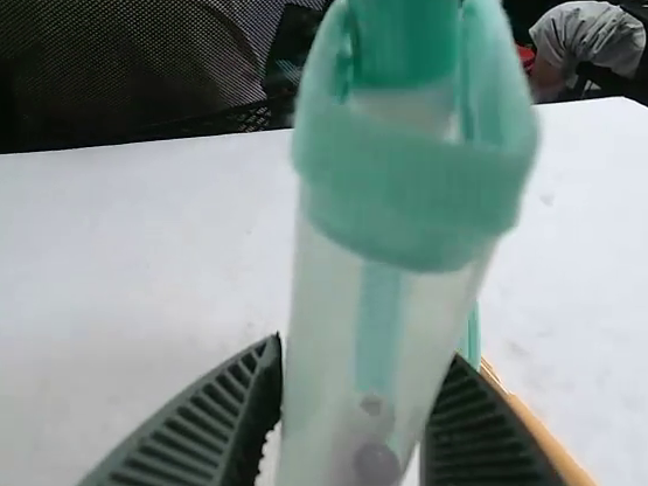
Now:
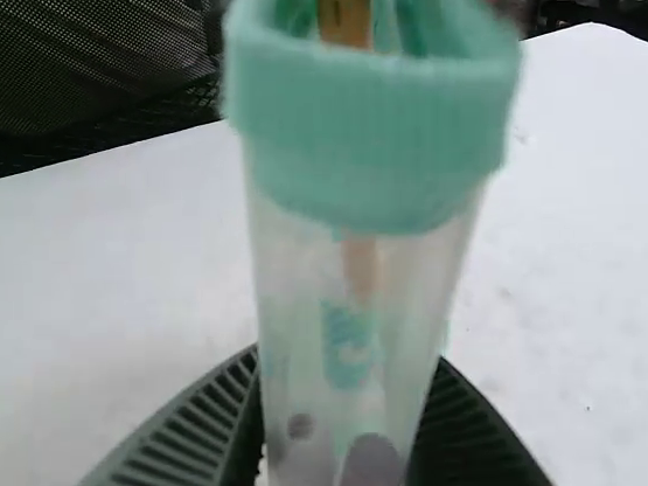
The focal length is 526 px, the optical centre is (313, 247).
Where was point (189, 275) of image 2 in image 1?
[210, 272]
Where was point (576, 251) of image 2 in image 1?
[581, 312]
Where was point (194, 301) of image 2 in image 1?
[211, 299]
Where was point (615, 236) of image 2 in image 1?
[621, 304]
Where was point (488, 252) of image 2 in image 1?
[498, 299]
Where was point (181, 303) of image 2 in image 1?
[199, 298]
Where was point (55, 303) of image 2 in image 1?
[78, 278]
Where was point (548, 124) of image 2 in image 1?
[568, 187]
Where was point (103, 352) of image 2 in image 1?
[118, 332]
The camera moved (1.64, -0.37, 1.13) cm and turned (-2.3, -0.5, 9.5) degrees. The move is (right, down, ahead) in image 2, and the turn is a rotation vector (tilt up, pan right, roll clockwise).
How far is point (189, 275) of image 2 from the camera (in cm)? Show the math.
Match in image 1: (210, 272)
Lens distortion: small
Without the rotation = (210, 272) rotated by (2.3, 0.5, -9.5) degrees = (219, 267)
Shift in x = 219 - 189 = 30 px
Pixels from centre = 219 - 313 = -94 px
Depth = (focal length × move right - pixels from centre × move ahead) / shift = (526 × 1.64 - (-94) × 1.13) / 30 = (862.64 - (-106.22)) / 30 = 968.86 / 30 = 32.3 cm
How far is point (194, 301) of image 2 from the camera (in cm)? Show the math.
Match in image 1: (211, 299)
Lens distortion: small
Without the rotation = (211, 299) rotated by (2.3, 0.5, -9.5) degrees = (224, 293)
Shift in x = 224 - 194 = 30 px
Pixels from centre = 224 - 313 = -89 px
Depth = (focal length × move right - pixels from centre × move ahead) / shift = (526 × 1.64 - (-89) × 1.13) / 30 = (862.64 - (-100.57)) / 30 = 963.21 / 30 = 32.1 cm
